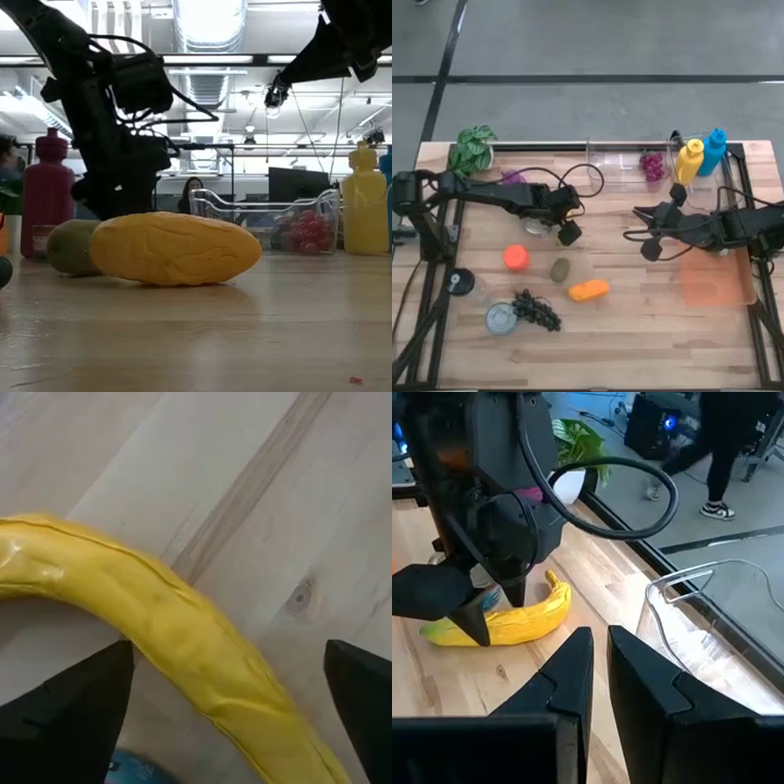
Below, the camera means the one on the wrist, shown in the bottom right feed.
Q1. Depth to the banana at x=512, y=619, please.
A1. Depth: 36.6 cm.

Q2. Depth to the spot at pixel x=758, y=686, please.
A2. Depth: 40.7 cm.

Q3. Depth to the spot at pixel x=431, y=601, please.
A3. Depth: 24.1 cm.

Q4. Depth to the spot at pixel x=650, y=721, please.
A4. Depth: 6.8 cm.

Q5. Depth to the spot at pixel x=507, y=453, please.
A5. Depth: 21.0 cm.

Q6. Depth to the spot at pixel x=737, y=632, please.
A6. Depth: 45.0 cm.

